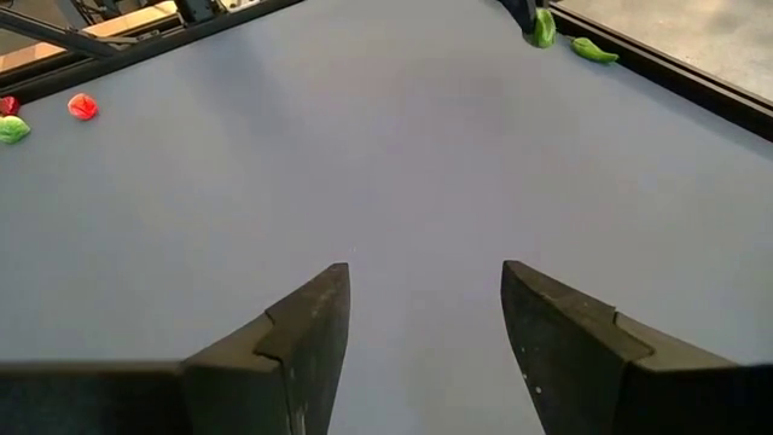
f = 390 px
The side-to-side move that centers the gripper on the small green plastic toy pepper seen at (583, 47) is 8.2 in right.
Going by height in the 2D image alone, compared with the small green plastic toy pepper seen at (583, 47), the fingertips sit lower.
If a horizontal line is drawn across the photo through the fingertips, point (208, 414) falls below it.
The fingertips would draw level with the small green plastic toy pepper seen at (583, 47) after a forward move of 14.8 in.
